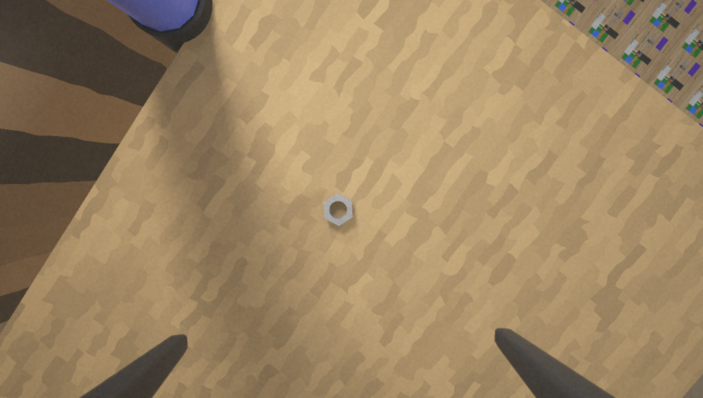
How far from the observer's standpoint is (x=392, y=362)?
1.242ft

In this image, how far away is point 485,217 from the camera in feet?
1.19

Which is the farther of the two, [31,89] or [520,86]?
[31,89]

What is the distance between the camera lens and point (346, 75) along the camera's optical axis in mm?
346

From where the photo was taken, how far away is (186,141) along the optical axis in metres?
0.35

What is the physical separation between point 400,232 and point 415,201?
0.04 meters

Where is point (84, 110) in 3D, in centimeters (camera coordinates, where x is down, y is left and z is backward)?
(-17.4, 52.6, -59.2)

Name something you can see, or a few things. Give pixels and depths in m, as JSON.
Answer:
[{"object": "nut", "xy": [333, 217], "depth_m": 0.344}]

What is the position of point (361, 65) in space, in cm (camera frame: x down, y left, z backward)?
(-15.3, -1.1, -34.5)

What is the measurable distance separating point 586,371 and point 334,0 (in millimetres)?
546

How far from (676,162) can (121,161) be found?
656mm

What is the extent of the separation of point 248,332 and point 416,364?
0.21m

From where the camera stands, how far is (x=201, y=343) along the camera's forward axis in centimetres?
37.6

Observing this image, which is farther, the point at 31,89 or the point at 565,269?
the point at 31,89

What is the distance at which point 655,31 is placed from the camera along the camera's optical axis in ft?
3.54

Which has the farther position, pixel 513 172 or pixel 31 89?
pixel 31 89

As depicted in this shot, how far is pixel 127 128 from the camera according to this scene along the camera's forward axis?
721mm

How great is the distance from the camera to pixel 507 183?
0.36 metres
